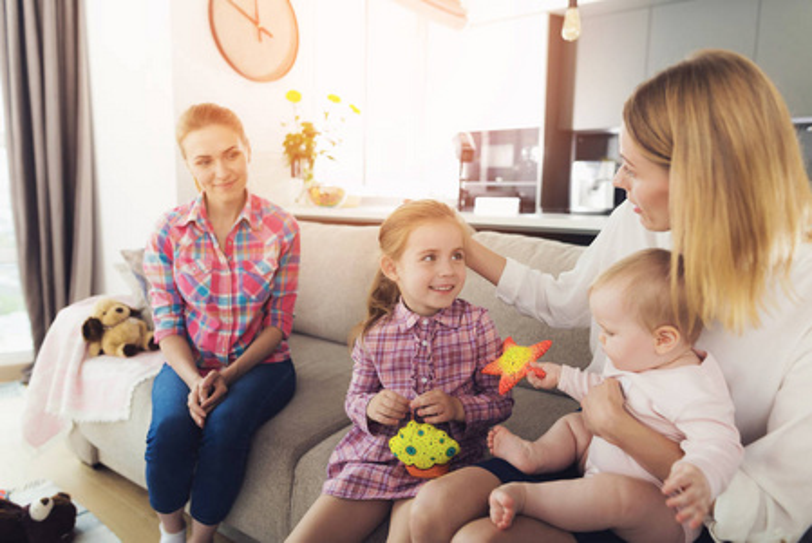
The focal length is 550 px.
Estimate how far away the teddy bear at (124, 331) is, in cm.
197.0
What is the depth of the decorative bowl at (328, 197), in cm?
307.4
